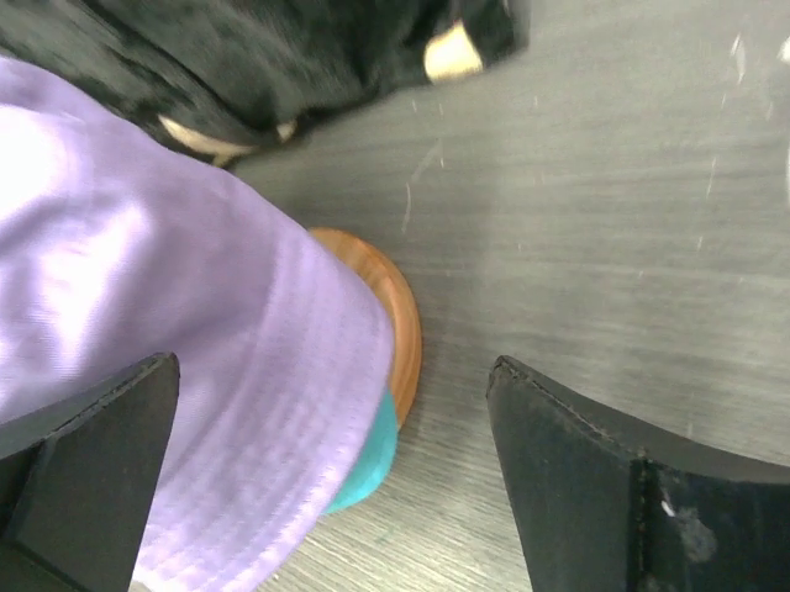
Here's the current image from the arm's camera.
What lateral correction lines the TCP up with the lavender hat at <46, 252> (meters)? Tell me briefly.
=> About 0.070 meters to the left, I think.
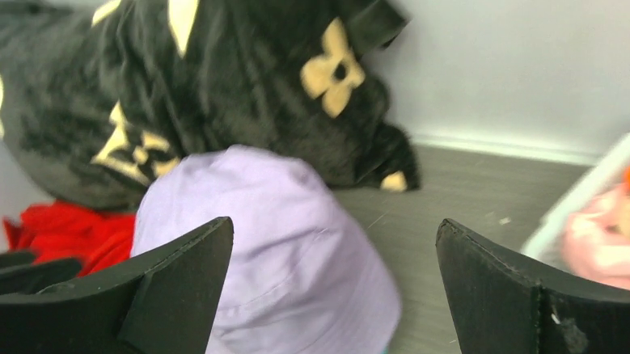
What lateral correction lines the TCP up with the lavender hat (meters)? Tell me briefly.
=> About 0.019 meters to the left, I think.
